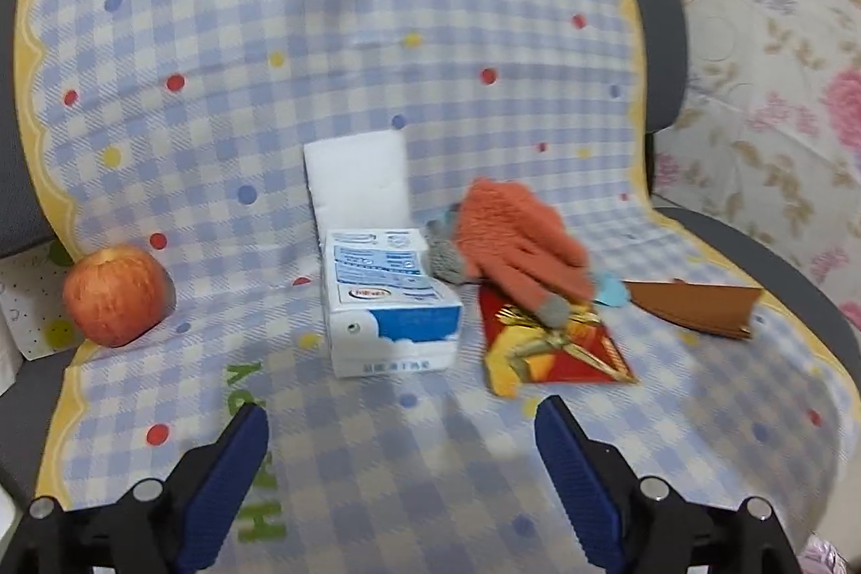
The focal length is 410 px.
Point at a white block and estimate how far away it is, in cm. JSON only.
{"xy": [359, 180], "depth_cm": 27.3}
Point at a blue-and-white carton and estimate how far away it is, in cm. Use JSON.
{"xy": [389, 306], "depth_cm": 18.8}
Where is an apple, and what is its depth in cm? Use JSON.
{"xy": [116, 293], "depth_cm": 22.6}
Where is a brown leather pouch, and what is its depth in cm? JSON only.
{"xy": [701, 306], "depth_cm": 24.7}
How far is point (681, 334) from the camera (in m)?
0.24
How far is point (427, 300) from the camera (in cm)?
19.8
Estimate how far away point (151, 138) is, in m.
0.23
